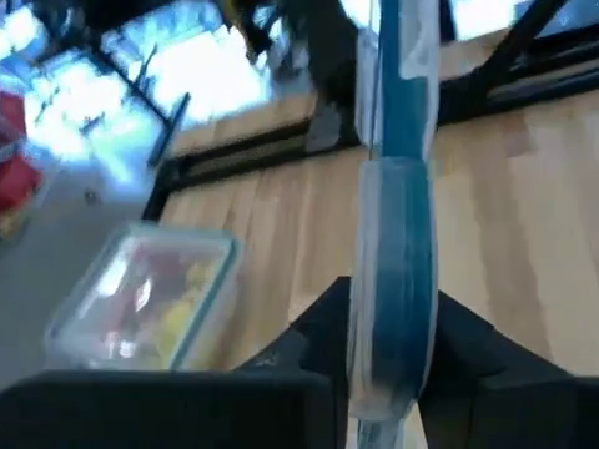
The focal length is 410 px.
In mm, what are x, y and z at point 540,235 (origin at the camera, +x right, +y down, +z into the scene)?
(251, 11, 394)

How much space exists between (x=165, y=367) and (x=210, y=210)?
0.274 metres

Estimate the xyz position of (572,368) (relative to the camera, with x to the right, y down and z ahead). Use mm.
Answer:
(229, 122, 315)

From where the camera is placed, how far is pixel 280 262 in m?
0.528

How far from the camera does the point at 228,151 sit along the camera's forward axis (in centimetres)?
71.1

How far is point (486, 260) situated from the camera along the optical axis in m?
0.408

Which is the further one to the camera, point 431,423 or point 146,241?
point 146,241

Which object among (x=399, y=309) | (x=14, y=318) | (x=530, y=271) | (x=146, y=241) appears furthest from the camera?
(x=14, y=318)

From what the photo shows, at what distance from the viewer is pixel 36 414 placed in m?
0.039

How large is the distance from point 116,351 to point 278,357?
0.489 meters

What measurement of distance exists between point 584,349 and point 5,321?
2601 mm

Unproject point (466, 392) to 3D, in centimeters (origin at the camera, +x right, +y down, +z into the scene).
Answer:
(2.6, 2.6, 6.1)

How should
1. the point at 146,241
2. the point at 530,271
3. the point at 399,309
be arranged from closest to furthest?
the point at 399,309 → the point at 530,271 → the point at 146,241

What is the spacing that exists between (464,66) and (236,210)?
39.0 centimetres

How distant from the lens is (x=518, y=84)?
50.1 centimetres

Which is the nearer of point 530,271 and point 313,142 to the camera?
point 530,271

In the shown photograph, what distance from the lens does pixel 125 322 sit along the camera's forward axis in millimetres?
521

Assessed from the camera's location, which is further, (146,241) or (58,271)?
(58,271)

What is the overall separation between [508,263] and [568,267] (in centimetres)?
5.4

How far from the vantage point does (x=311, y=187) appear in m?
0.585

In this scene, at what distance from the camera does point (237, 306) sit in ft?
1.673

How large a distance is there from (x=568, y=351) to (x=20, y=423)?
39.5 cm

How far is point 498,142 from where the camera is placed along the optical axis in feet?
1.594
